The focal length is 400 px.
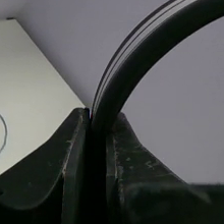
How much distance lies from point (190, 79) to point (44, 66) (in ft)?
1.170

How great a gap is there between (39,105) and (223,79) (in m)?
0.395

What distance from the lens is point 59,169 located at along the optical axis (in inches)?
3.55

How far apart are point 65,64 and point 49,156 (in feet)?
2.982

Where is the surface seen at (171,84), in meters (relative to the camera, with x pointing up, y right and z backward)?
(0.060, 0.131, -0.876)

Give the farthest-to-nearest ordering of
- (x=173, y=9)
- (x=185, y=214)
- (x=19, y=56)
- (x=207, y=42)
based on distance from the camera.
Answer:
(x=19, y=56) > (x=207, y=42) > (x=173, y=9) > (x=185, y=214)

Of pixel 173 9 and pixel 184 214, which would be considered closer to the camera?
pixel 184 214

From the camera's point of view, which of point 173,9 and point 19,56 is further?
point 19,56

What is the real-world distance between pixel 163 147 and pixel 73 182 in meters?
0.854

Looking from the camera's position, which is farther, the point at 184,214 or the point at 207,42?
the point at 207,42

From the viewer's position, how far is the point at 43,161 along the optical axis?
0.095 m

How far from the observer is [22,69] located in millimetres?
906

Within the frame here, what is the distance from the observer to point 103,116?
4.74 inches

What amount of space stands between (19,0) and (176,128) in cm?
48.9

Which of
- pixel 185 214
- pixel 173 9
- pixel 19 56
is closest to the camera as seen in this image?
pixel 185 214

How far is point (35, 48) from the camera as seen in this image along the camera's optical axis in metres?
0.988

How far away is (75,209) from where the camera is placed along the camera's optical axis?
8.9cm

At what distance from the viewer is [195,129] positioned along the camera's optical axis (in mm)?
880

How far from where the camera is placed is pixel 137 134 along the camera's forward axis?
0.952 meters

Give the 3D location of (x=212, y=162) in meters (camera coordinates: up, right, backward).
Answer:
(-0.109, 0.220, -0.885)

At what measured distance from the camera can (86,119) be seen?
13.0 centimetres

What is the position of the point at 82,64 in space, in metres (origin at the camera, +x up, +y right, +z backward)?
(0.117, -0.071, -0.970)

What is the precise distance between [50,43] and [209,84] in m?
0.411
